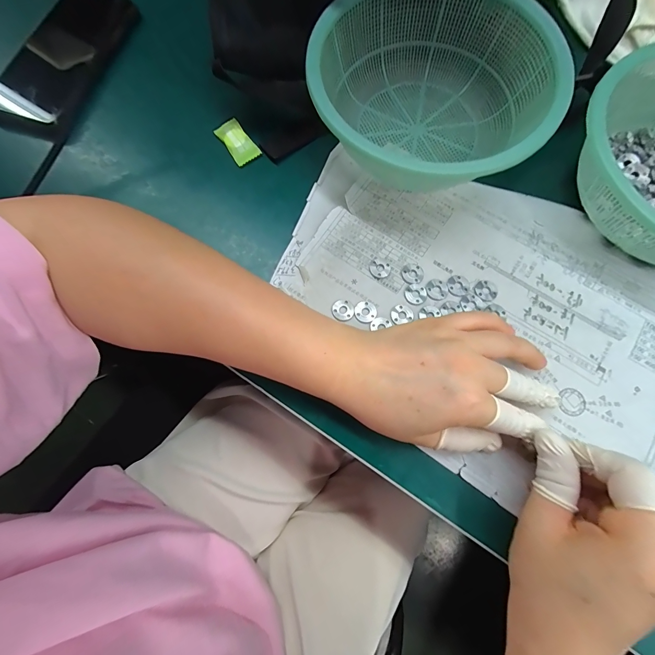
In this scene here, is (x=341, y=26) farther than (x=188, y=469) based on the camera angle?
No

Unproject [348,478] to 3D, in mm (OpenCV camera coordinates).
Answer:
(29, 208, 448)

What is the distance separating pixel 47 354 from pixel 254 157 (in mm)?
218

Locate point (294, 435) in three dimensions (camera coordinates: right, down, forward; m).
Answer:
(-0.042, 0.138, 0.413)

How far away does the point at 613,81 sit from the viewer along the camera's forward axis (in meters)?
0.236

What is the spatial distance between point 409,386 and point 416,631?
3.266 ft

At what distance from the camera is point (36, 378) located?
0.200 metres

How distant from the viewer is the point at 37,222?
19.7 centimetres

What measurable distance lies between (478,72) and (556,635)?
40.3 centimetres

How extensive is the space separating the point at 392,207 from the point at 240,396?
338 mm

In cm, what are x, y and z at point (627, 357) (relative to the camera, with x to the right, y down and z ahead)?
(22.1, 2.2, 23.9)

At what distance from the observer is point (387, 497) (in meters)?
0.404

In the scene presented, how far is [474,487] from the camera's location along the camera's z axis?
21.7cm

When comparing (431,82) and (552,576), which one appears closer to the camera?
(552,576)

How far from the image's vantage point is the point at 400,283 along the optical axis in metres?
0.258

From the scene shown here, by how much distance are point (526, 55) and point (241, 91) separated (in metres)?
0.238

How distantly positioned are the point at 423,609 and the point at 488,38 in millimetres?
1138

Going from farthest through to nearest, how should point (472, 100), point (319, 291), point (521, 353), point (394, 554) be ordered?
point (394, 554) → point (472, 100) → point (319, 291) → point (521, 353)

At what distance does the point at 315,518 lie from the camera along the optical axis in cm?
41.0

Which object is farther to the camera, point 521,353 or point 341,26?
point 341,26

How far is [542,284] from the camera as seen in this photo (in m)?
0.256

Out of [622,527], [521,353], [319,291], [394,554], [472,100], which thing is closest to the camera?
[622,527]

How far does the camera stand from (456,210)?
0.274 meters
